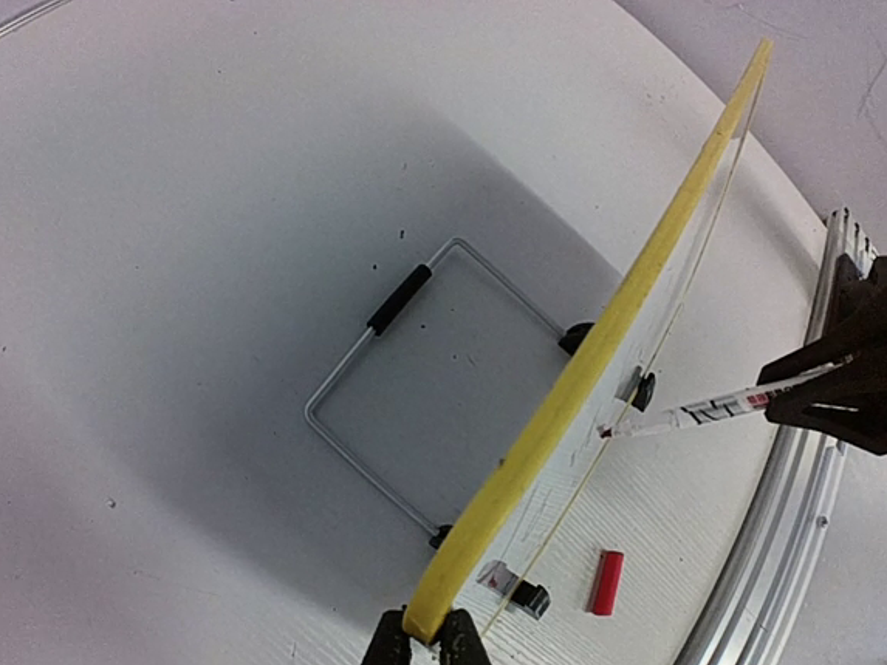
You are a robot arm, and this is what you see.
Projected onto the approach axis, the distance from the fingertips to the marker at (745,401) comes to 10 cm.
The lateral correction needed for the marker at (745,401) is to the right.
